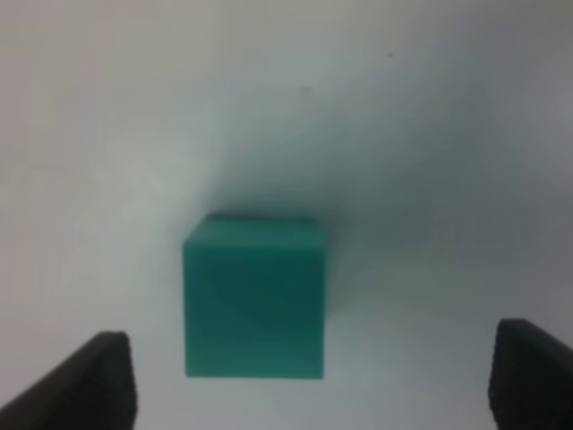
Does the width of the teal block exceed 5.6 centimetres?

no

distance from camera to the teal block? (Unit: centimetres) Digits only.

15.3

